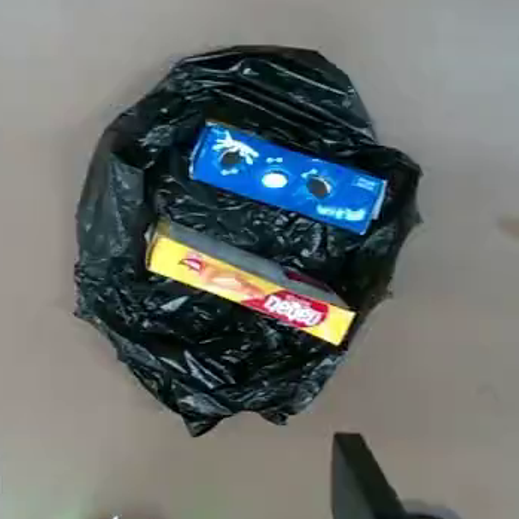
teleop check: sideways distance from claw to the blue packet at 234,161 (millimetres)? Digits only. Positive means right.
36
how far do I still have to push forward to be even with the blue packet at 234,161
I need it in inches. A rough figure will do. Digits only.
15
